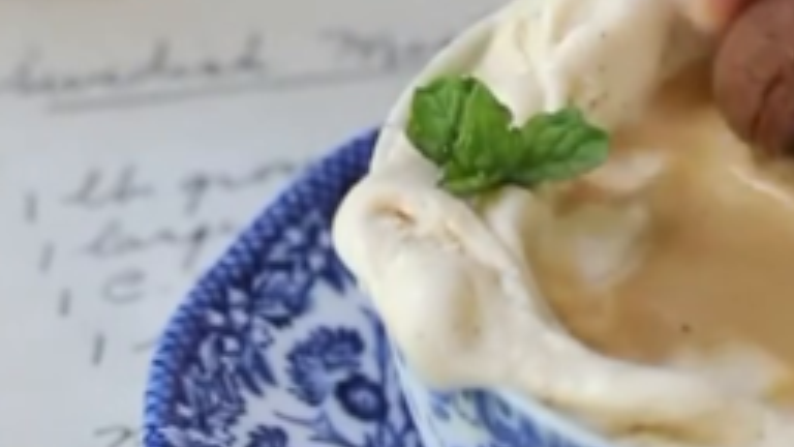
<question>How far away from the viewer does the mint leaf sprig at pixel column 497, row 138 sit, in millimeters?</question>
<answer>579 millimeters.</answer>
